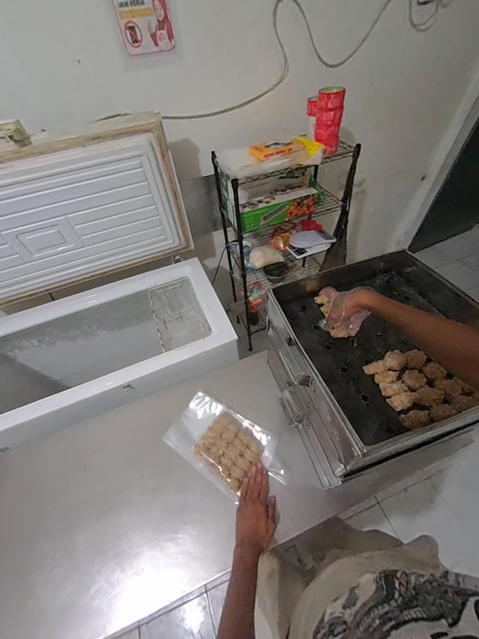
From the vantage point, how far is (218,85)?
994 millimetres

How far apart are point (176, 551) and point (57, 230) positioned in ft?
3.721

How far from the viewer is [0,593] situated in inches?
24.01

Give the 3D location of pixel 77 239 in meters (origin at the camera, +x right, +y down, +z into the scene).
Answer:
(-0.663, -0.325, 1.037)

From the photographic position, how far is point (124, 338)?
141.1cm

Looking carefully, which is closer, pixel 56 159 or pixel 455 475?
pixel 56 159

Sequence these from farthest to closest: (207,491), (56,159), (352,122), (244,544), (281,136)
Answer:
1. (352,122)
2. (281,136)
3. (56,159)
4. (207,491)
5. (244,544)

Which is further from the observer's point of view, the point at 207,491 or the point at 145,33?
the point at 145,33

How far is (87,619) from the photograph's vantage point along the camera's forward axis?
1.866ft

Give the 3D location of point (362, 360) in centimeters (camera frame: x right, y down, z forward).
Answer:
(28.6, 9.6, 59.2)

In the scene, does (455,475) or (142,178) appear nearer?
(142,178)

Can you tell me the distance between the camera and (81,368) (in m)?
1.336

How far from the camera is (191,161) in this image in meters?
1.195

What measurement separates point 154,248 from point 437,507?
1.891m

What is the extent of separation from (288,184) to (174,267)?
654mm

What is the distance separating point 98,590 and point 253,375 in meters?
0.646

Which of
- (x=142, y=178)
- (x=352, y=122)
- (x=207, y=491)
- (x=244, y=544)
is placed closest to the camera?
(x=244, y=544)

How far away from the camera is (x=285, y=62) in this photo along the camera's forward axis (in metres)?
0.999

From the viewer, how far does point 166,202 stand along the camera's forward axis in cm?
106.7

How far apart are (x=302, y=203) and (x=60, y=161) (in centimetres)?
91.5

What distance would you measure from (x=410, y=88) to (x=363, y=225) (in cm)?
81.5

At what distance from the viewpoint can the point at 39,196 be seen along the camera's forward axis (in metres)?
0.889

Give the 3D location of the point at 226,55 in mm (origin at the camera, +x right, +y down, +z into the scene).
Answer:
(-50, -987, 949)
